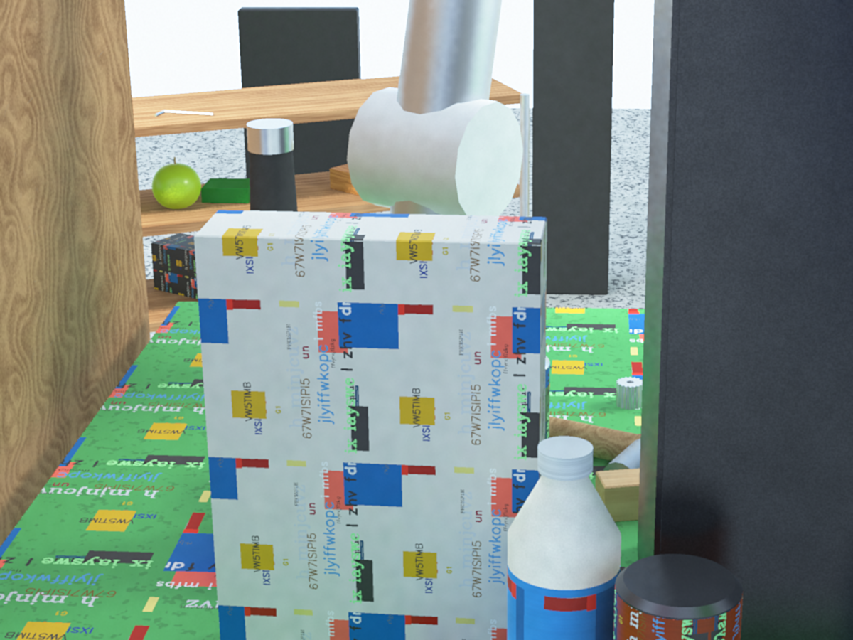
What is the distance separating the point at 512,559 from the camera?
907mm

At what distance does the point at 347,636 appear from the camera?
996mm

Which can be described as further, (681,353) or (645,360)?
(645,360)

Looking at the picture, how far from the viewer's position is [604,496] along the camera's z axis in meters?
1.188

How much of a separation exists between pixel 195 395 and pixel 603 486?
1.363 feet

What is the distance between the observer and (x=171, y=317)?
1634mm

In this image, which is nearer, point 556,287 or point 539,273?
point 539,273

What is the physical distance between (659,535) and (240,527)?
0.815ft

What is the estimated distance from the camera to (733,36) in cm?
81.3

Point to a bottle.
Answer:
[563, 552]

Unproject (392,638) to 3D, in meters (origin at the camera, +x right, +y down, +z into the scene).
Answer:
(-0.020, 0.191, 0.993)

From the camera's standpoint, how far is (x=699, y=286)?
2.812 feet

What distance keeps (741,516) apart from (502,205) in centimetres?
57.0

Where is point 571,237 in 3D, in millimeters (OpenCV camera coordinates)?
(325, -184, 3701)

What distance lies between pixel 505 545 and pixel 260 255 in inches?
8.66

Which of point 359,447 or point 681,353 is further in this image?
point 359,447

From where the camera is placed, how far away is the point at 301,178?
2.504 m

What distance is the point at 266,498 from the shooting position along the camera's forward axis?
972 mm
